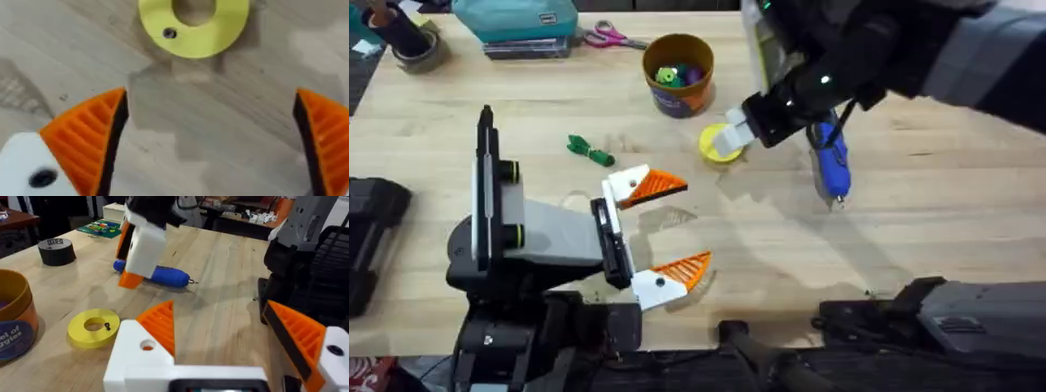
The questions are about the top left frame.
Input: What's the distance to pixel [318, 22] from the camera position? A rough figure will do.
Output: roughly 29 centimetres
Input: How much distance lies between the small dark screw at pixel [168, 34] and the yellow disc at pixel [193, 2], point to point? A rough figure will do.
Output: roughly 4 centimetres
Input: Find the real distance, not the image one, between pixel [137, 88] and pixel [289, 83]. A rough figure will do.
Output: roughly 13 centimetres
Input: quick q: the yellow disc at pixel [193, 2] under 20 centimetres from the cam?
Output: no
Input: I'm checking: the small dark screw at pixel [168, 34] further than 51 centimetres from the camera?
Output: no
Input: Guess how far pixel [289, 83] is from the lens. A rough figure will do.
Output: roughly 31 centimetres
